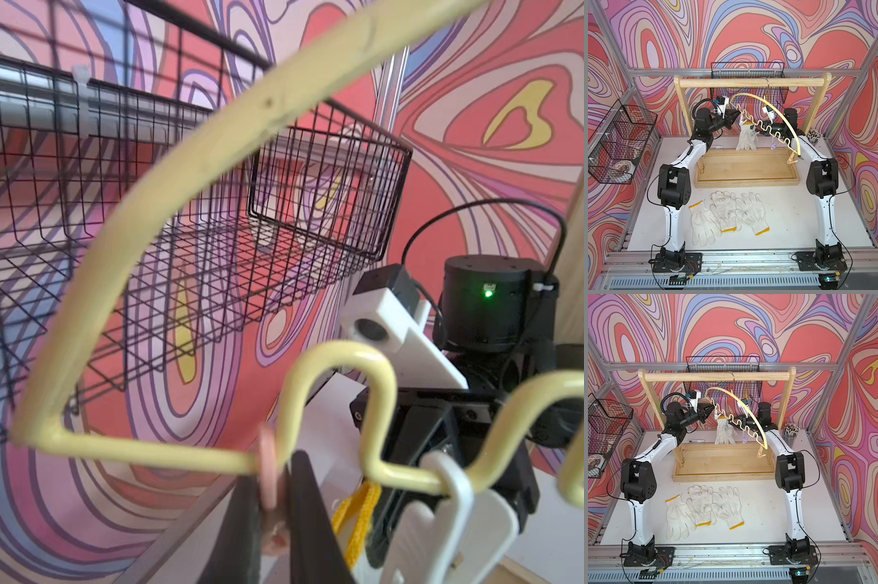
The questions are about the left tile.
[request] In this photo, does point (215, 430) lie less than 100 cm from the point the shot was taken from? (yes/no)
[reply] Yes.
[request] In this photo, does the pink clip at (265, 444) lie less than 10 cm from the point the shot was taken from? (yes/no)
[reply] Yes.
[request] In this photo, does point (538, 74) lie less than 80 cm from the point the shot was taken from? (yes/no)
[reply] Yes.
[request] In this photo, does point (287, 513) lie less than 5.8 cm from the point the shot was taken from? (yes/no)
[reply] No.
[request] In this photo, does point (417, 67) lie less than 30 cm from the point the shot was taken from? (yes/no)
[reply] No.
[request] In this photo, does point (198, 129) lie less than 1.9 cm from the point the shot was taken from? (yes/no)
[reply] No.
